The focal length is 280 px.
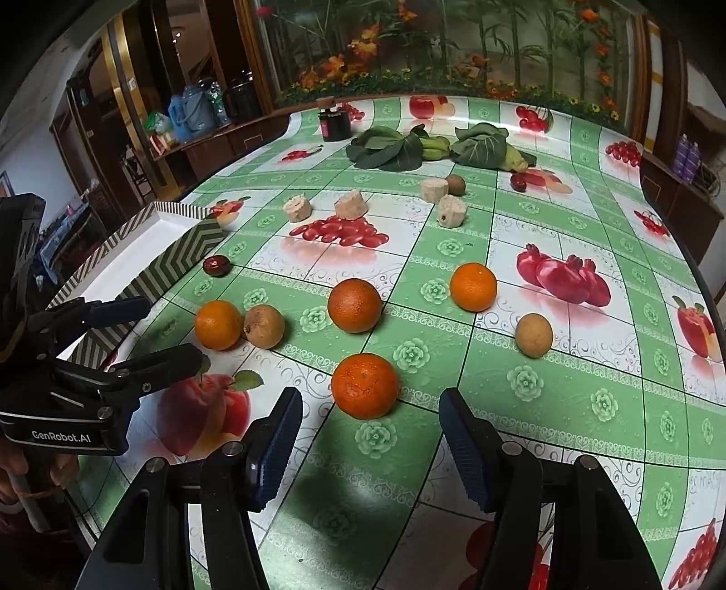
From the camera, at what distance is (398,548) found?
3.75 inches

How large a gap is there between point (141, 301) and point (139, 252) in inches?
8.26

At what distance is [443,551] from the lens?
3.58 inches

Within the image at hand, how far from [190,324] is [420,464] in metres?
0.20

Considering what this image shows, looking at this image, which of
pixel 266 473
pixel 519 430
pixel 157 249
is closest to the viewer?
pixel 266 473

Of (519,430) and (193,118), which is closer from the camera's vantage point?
(519,430)

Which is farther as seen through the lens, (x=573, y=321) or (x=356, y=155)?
(x=356, y=155)

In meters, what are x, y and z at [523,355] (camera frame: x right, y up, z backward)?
(0.094, -0.019, -0.147)

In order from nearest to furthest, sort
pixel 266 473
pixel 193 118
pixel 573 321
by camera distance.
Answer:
pixel 266 473, pixel 573 321, pixel 193 118

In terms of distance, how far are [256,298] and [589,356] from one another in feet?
0.79

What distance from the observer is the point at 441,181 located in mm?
243

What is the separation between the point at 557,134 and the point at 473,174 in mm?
258

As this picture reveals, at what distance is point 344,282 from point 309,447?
0.305 feet

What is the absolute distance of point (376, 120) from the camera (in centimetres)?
46.6

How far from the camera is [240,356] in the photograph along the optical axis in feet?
0.56

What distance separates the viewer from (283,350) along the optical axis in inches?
6.73

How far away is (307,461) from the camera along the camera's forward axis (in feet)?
0.41

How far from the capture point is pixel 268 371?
16.2 centimetres

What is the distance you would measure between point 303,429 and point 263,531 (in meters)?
0.06

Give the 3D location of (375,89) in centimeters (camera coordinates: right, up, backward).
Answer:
(4.9, 104.1, -92.9)

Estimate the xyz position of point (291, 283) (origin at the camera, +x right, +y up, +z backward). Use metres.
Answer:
(-0.056, 0.030, -0.208)

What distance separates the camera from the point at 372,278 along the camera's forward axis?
0.654ft

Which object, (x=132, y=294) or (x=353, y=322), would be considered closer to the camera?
(x=353, y=322)
